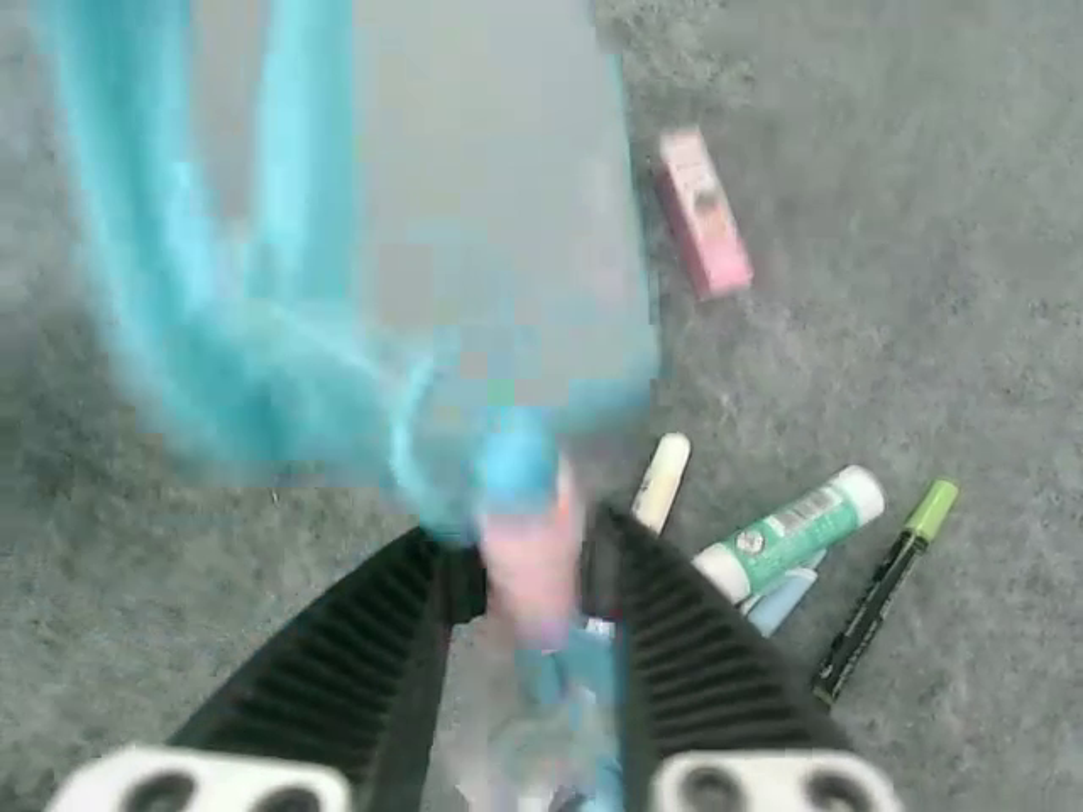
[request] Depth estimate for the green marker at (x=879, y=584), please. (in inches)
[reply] 11.1 inches
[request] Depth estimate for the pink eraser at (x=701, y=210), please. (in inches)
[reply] 10.9 inches
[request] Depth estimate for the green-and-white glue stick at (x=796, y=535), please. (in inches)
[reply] 10.4 inches
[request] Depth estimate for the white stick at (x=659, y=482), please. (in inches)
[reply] 10.4 inches
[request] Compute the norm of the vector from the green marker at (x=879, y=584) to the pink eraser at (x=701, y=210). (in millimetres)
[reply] 152 millimetres
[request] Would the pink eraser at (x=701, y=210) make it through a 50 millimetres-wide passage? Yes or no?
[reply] yes
